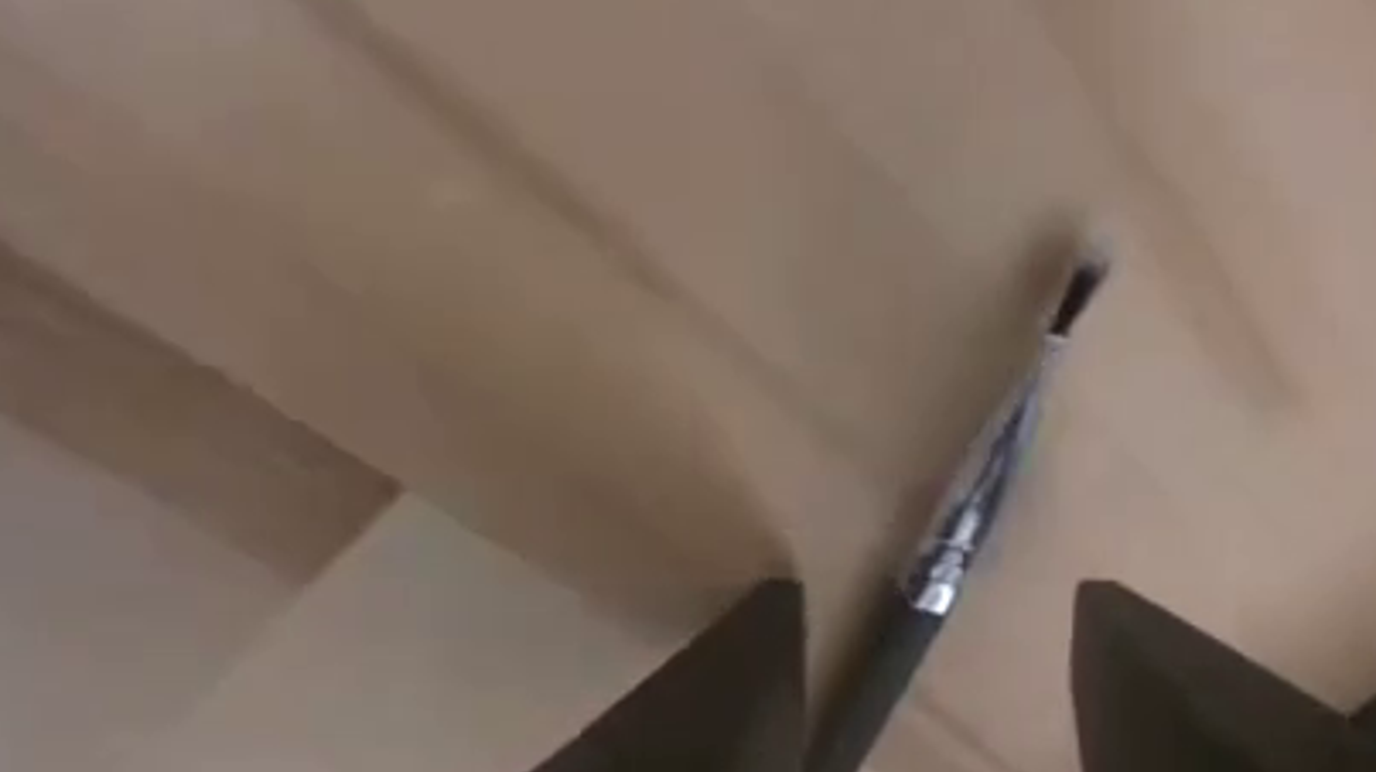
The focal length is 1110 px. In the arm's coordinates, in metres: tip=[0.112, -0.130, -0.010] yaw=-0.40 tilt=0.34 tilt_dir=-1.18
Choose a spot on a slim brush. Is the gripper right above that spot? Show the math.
Slim brush: at (964, 517)
Going straight down, the gripper lands at: (917, 555)
Error right in the picture ≈ 0.005 m
Error up in the picture ≈ 0.004 m
Picture right, in the arm's axes = (cos(yaw), sin(yaw)) = (cos(-0.40), sin(-0.40)) = (0.921, -0.389)
Picture up, in the arm's axes = (-sin(yaw), cos(yaw)) = (0.389, 0.921)
Move = error right · picture right + error up · picture up = 0.005 · (0.921, -0.389) + 0.004 · (0.389, 0.921) = (0.006, 0.002) m
Goal = tip + move = (0.112, -0.130) + (0.006, 0.002) = (0.118, -0.128) m
Distance to move = √(0.006² + 0.002²) = 0.006 m
Lined up (within 0.02 m)? 0.006 < 0.02, so yes
